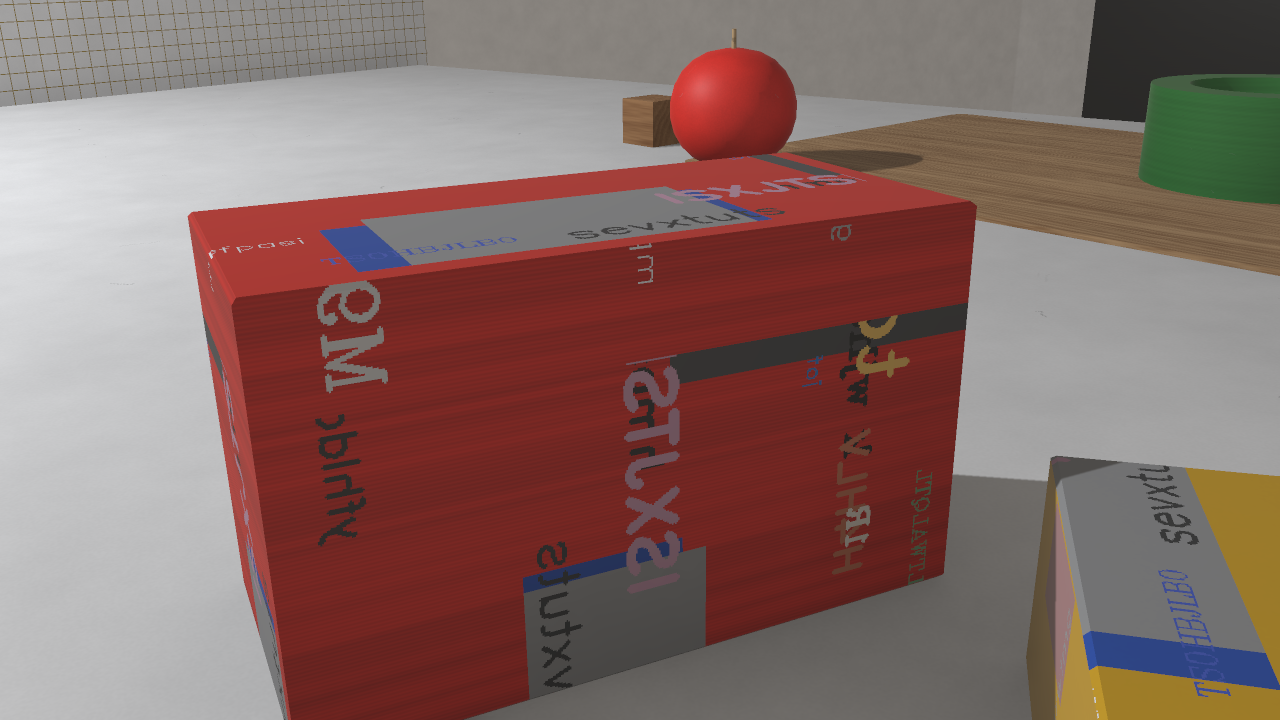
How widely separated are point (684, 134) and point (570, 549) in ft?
1.487

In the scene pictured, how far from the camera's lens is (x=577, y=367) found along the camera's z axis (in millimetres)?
168

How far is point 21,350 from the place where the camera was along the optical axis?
1.162 feet

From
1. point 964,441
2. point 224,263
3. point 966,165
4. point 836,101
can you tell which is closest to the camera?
point 224,263

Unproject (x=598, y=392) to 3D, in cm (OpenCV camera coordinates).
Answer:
(-0.6, 0.5, 17.1)

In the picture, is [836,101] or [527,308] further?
[836,101]

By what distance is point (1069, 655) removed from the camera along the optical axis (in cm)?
14.2

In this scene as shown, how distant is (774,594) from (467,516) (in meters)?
0.062

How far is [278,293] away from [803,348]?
8.5cm

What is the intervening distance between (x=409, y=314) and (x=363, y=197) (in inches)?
2.26

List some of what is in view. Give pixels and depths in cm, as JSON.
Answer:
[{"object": "block", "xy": [648, 121], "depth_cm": 70.6}]

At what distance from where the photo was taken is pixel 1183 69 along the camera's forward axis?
2.066 metres

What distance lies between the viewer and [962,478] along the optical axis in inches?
10.22

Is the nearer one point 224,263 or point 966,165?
point 224,263

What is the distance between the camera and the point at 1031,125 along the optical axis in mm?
761

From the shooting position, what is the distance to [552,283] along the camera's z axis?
162 millimetres

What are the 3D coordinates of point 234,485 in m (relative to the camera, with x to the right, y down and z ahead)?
(-0.071, 0.022, 0.197)

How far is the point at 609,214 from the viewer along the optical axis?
0.187 metres
